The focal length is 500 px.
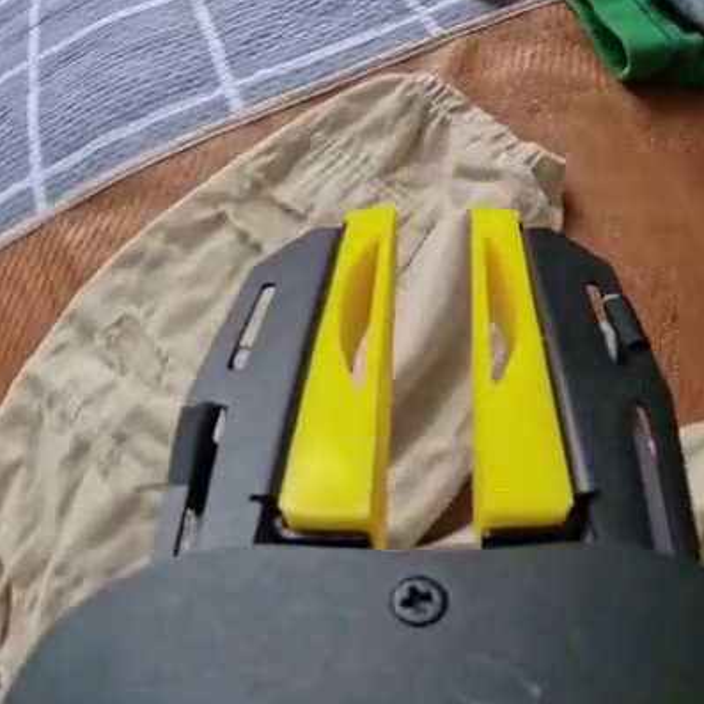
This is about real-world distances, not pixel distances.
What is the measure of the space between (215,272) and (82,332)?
0.112 meters

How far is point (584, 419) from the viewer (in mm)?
71

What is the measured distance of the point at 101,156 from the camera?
386 millimetres

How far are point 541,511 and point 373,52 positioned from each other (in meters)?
0.426

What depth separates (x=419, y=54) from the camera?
1.236 feet

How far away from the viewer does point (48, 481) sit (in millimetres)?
310

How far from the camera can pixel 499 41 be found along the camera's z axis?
14.50 inches

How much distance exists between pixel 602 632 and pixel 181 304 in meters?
0.342

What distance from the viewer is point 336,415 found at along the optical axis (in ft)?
0.256

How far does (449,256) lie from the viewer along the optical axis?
1.071 ft

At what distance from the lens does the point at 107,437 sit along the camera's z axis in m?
0.310

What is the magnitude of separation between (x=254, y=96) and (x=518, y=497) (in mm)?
411

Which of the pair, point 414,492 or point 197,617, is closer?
point 197,617

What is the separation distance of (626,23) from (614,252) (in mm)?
204

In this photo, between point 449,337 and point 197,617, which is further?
point 449,337

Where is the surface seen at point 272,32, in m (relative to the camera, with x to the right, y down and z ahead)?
(-0.087, -0.290, 0.403)

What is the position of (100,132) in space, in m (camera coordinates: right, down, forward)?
(-0.234, -0.179, 0.393)

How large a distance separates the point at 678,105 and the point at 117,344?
0.495m

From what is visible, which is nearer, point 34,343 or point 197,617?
point 197,617

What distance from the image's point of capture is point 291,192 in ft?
1.181

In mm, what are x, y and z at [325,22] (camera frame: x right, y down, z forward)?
(-37, -302, 399)
